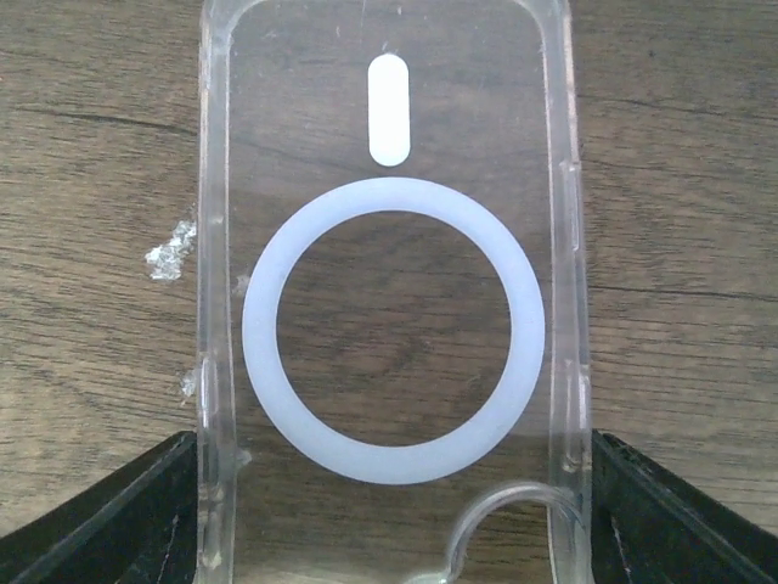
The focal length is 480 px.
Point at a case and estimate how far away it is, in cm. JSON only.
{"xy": [406, 315], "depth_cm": 10.1}
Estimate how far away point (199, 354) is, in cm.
10.0
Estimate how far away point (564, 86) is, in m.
0.104
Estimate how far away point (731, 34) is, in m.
0.106
